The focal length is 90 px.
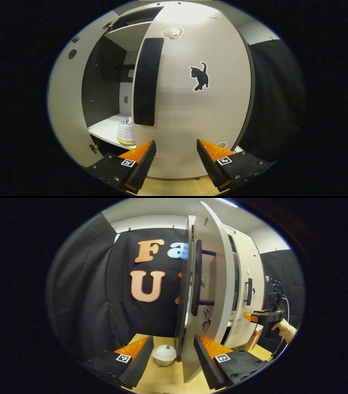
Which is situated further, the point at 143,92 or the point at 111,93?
the point at 111,93

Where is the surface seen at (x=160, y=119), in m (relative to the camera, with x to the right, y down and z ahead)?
(-0.024, 0.036, 0.142)

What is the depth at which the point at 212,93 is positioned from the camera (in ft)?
0.459

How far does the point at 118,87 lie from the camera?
0.449m

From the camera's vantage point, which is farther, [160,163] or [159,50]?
[160,163]

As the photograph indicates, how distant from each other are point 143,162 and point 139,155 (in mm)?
18

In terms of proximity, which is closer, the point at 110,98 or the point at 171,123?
the point at 171,123

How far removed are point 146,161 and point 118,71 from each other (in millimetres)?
519

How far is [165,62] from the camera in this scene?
0.130m

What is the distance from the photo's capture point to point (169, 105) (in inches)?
5.49

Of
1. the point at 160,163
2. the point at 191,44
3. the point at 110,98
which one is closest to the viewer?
the point at 191,44

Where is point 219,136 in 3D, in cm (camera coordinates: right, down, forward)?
(9.5, 8.8, 15.3)

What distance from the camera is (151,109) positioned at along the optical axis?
102 mm

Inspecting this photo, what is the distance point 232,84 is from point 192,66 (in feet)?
0.293

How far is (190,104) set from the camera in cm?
14.1

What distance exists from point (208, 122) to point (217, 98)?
0.051 metres

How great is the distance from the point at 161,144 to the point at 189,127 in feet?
0.222

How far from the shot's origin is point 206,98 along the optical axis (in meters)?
0.141

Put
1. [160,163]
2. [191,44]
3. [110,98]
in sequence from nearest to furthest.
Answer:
[191,44] < [160,163] < [110,98]

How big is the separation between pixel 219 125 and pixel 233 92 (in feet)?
0.261

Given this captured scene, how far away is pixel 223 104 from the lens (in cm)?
14.3

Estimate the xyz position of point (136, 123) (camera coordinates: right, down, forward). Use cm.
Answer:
(-5.0, 3.5, 10.2)

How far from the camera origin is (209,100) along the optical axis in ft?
0.464
